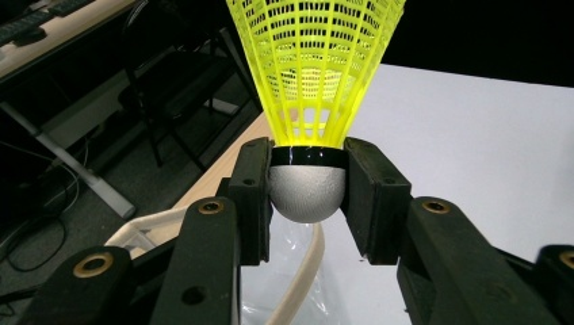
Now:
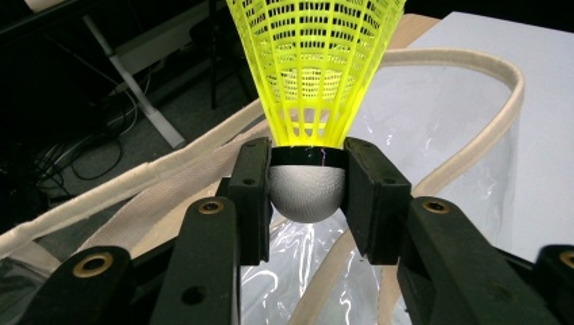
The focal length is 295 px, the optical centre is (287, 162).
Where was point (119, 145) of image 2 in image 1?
[62, 224]
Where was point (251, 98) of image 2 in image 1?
[192, 154]
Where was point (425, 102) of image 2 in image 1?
hidden
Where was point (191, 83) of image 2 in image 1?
[134, 143]
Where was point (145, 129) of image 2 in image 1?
[90, 201]
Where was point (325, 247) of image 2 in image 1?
out of view
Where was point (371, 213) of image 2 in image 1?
on the gripper
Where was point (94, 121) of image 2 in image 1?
[29, 204]
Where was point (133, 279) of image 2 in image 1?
on the gripper
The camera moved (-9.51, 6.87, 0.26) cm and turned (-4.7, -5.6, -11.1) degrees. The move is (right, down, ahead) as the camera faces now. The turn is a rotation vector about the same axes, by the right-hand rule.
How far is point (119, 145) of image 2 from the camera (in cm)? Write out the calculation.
Match in image 1: (62, 224)
Lens distortion: small
With the camera's turn undone = (62, 224) rotated by (4.7, 5.6, 11.1) degrees = (101, 158)
Parallax in x = 101 − 119 = -18 px
Pixels from centre = 101 − 287 = -186 px
Depth = (focal length × move right − pixels from centre × move ahead) / parallax = (295 × (-9.51) − (-186) × 0.26) / (-18) = (-2805.45 − (-48.36)) / (-18) = -2757.09 / (-18) = 153.2 cm
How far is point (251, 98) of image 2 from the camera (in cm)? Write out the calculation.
Match in image 1: (192, 154)
Lens distortion: small
With the camera's turn undone = (192, 154) rotated by (4.7, 5.6, 11.1) degrees = (228, 115)
Parallax in x = 228 − 251 = -23 px
Pixels from centre = 228 − 287 = -59 px
Depth = (focal length × move right − pixels from centre × move ahead) / parallax = (295 × (-9.51) − (-59) × 0.26) / (-23) = (-2805.45 − (-15.34)) / (-23) = -2790.11 / (-23) = 121.3 cm
